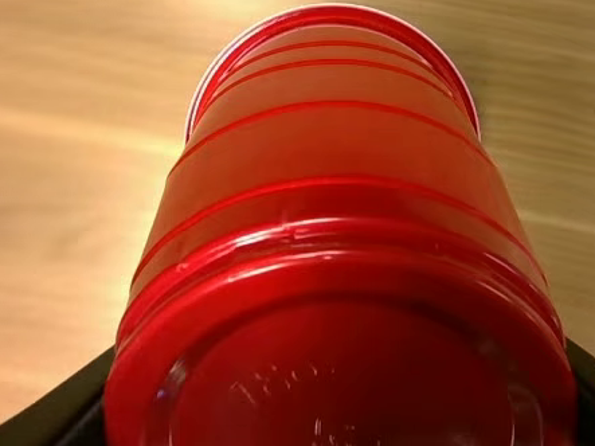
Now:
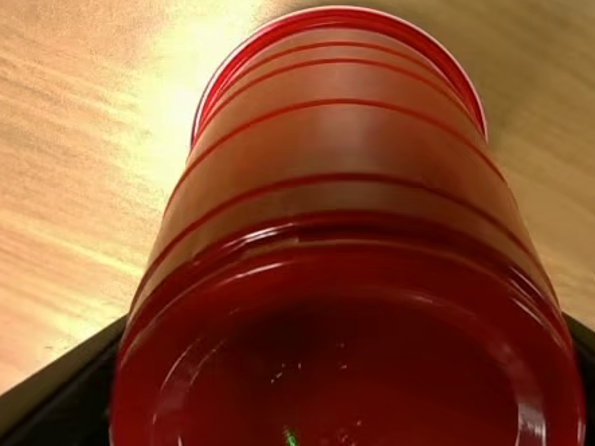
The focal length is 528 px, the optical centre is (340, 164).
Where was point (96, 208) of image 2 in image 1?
[52, 354]
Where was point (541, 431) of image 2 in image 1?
moved
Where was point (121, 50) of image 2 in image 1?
[57, 254]
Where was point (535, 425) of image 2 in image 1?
moved
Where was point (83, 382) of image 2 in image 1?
on the gripper
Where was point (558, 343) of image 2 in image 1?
on the gripper
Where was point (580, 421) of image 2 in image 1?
on the gripper
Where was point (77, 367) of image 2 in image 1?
on the gripper
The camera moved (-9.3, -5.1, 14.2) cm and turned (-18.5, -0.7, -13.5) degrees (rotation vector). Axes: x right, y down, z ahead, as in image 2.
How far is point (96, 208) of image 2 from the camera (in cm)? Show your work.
In image 1: (52, 354)
Lens distortion: small
Corrected for the turn = (52, 354) rotated by (18.5, 0.7, 13.5) degrees = (56, 110)
Parallax in y = 110 − 208 = -98 px
Pixels from centre = 110 − 164 = -54 px
Depth = (focal length × move down − pixels from centre × move ahead) / parallax = (528 × (-5.1) − (-54) × 14.2) / (-98) = (-2692.8 − (-766.8)) / (-98) = -1926 / (-98) = 19.7 cm
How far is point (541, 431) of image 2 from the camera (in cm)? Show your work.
In image 1: it moved, so can't triangulate
Depth ≈ 7.1 cm
